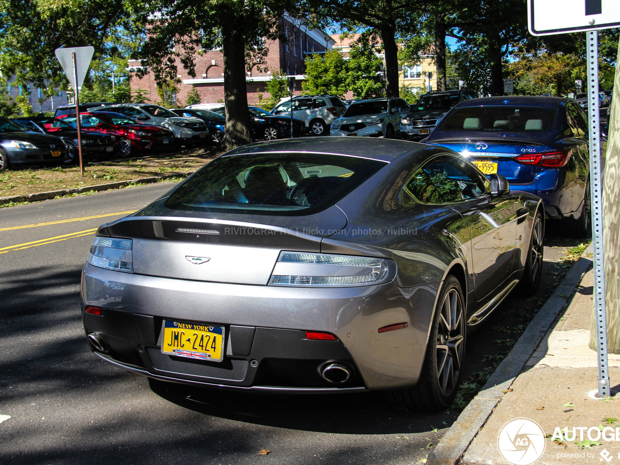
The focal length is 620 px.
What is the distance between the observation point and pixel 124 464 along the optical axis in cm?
297

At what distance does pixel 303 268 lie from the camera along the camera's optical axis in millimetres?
2945

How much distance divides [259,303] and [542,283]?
14.1 ft

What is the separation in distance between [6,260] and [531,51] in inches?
2070

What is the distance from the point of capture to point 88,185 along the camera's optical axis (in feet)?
48.5

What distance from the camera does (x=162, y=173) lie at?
17.3m

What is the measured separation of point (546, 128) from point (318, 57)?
4579 cm

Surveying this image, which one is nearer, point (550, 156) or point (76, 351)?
point (76, 351)

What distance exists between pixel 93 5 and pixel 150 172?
614cm

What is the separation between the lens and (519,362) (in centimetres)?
395

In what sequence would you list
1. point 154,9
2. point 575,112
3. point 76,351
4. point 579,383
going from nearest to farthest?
point 579,383 → point 76,351 → point 575,112 → point 154,9

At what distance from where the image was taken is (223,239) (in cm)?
307

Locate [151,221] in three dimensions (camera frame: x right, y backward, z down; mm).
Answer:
(-850, -3318, -56)

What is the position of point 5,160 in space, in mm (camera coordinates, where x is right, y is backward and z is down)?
(-7764, -15854, -1828)

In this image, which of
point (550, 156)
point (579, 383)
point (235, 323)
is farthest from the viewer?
point (550, 156)

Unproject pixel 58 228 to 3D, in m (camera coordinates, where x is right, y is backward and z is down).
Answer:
(-3.86, -9.51, -0.05)

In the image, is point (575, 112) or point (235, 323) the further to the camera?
point (575, 112)

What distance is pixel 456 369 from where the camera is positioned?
3727mm

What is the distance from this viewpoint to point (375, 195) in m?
3.46

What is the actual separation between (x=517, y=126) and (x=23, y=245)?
6707 millimetres

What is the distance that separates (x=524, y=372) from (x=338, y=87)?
4867 cm

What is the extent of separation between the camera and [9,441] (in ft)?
10.5
